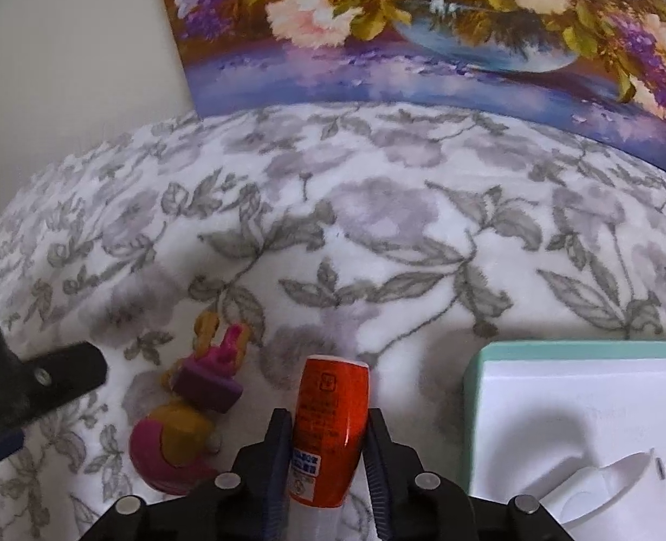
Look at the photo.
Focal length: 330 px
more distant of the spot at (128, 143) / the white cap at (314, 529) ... The spot at (128, 143)
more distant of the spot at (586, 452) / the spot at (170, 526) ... The spot at (586, 452)
